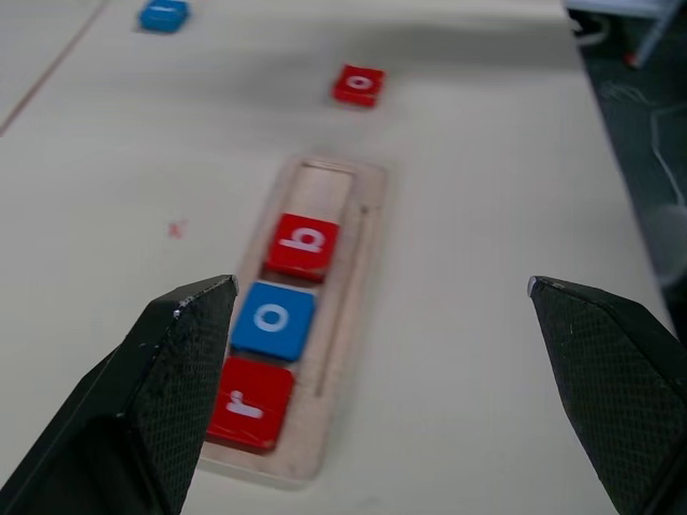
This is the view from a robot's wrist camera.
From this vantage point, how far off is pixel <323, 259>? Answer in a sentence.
I'd estimate 20.8 cm.
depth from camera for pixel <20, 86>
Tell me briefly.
About 28.0 cm from the camera.
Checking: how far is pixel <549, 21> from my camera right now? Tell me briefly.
Somewhere near 35.4 cm.
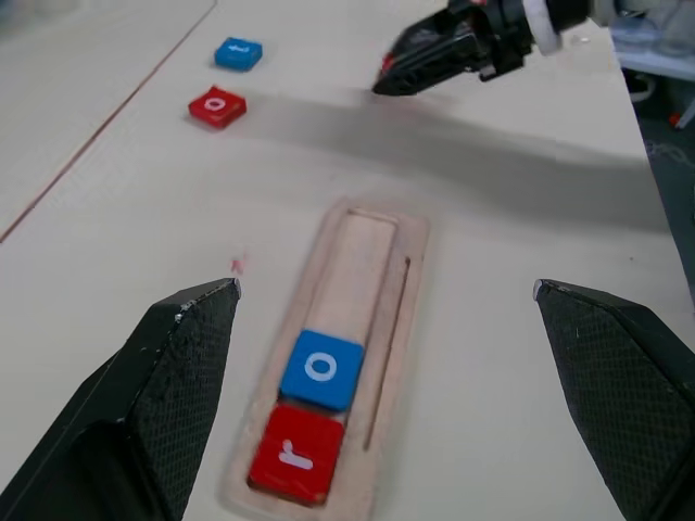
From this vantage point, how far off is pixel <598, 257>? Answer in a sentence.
I'd estimate 25.3 cm.
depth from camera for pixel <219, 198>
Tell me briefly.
About 25.8 cm from the camera.
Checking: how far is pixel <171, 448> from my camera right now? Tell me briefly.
Somewhere near 6.7 cm.
